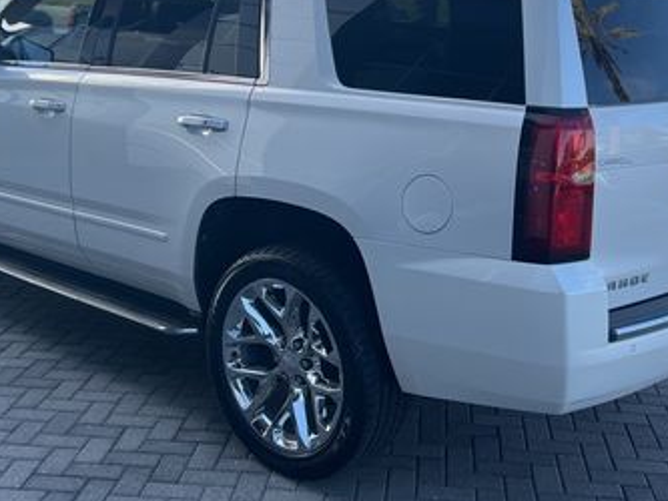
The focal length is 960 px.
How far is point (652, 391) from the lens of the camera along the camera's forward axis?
455 cm

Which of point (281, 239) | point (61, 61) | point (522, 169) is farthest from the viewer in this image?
point (61, 61)

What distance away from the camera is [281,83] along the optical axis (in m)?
3.49

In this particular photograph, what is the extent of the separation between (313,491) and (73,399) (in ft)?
4.34

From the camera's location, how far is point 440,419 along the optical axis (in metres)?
4.24

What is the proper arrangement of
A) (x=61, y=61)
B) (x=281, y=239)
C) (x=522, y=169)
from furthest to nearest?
(x=61, y=61)
(x=281, y=239)
(x=522, y=169)

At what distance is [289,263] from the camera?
3450 millimetres

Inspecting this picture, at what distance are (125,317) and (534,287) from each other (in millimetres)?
2015

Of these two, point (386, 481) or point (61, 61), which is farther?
point (61, 61)

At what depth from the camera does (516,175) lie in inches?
112

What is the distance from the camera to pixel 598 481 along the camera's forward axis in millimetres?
3714

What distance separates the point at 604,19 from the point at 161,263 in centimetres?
205

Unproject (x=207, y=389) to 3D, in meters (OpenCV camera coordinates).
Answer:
(-0.58, 0.64, 4.51)

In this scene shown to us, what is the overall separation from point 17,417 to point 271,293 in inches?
52.7

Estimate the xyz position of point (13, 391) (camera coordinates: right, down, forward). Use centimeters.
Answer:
(-144, 63, 441)

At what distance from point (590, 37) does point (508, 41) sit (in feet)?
0.86

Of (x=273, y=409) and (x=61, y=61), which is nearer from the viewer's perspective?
(x=273, y=409)

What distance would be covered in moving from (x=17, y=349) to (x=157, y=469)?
151cm

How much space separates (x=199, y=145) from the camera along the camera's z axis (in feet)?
12.2

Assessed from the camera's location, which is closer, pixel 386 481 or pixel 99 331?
pixel 386 481

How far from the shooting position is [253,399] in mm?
3763

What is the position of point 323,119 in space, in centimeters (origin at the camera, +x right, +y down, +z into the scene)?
(-3, -46, 330)

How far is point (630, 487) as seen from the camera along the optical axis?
3670mm
